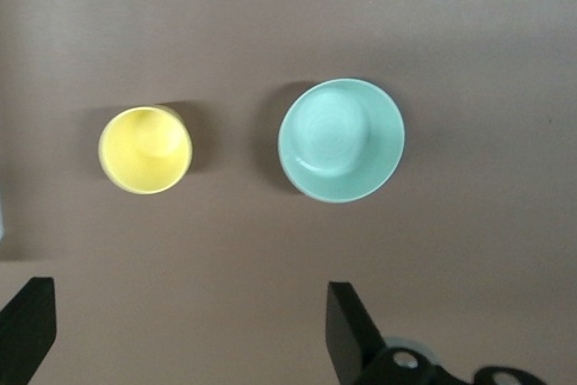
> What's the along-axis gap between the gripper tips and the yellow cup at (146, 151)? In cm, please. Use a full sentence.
Depth-wise, along the approach, the yellow cup at (146, 151) lies in front of the fingers by 31 centimeters.
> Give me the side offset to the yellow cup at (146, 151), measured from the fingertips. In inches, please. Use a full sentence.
To line the gripper up with the yellow cup at (146, 151), it needs to move 3 inches left.
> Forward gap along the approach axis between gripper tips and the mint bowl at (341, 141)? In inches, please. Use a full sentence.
Only counting the approach direction, the mint bowl at (341, 141) is forward of the fingertip plane by 13 inches.
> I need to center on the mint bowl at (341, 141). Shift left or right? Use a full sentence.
To line up with the mint bowl at (341, 141), the gripper must shift right.
